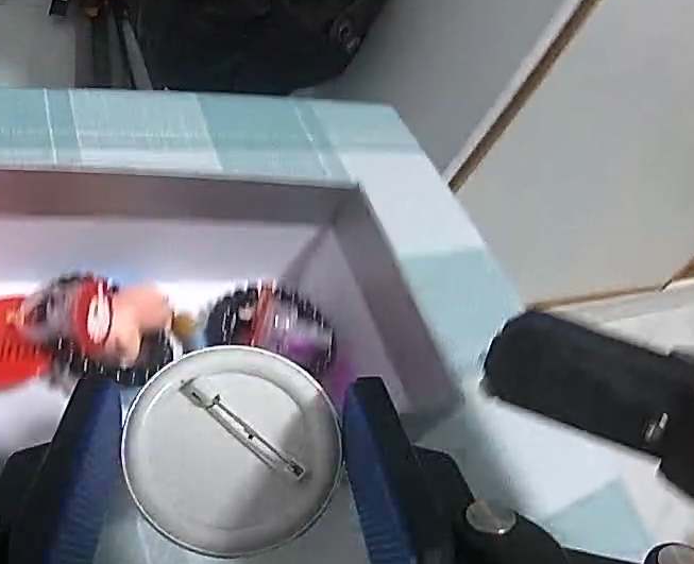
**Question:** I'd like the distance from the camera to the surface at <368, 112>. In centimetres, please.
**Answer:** That's 40.9 cm.

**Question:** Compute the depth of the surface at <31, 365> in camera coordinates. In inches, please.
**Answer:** About 7.6 in from the camera.

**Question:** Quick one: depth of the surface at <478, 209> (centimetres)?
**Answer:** 58.6 cm from the camera.

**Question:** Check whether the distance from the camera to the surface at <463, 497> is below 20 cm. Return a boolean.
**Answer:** true

